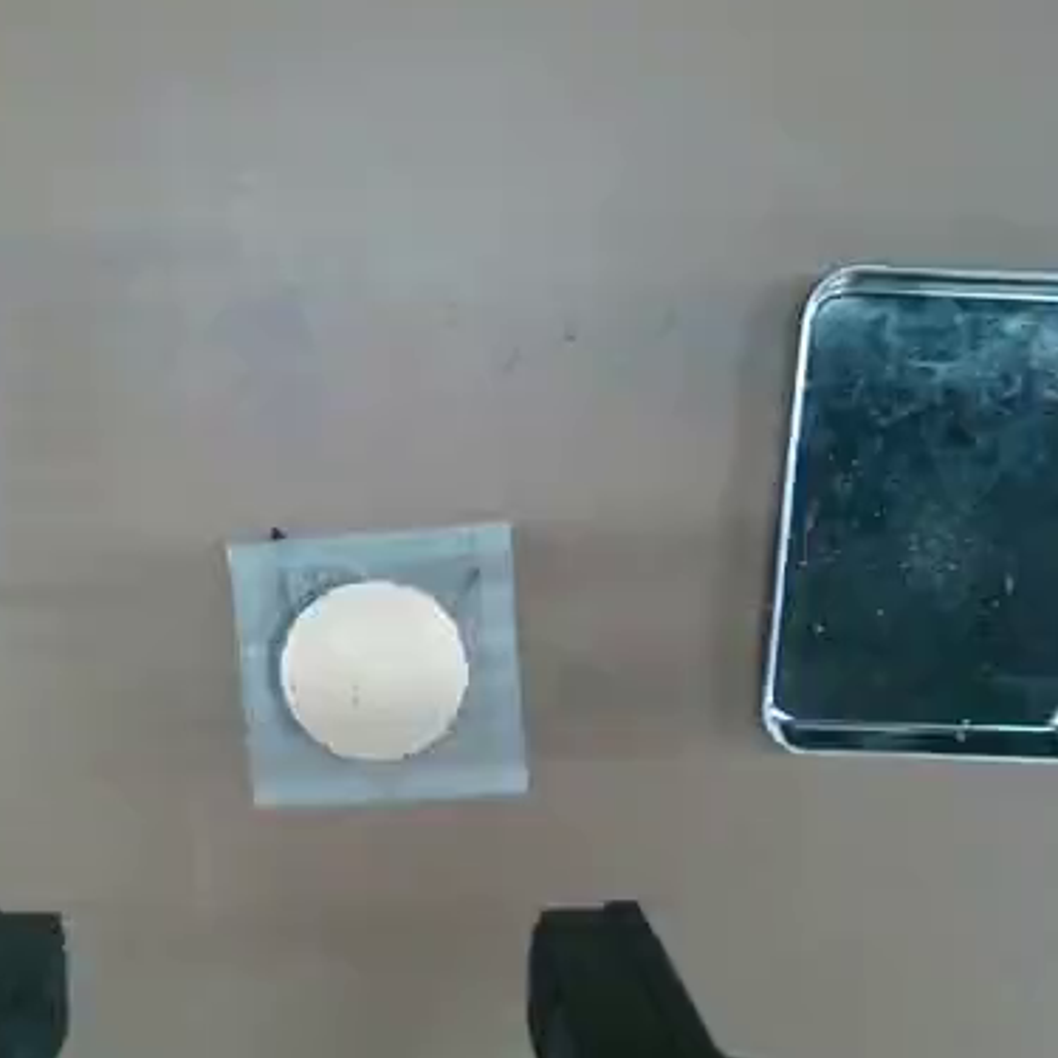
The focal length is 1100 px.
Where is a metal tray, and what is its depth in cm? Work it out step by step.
Location: (983, 438)
Endpoints: (956, 753), (1004, 273)
Apparent size = √((1004 − 956)² + (753 − 273)²) = 482 px
True size ≈ 26.3 cm
Depth = focal length × true size / apparent size = 1100 × 26.3 / 482 = 60.0 cm
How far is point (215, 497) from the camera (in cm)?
60.0
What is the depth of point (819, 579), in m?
0.60
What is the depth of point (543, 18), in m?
0.55
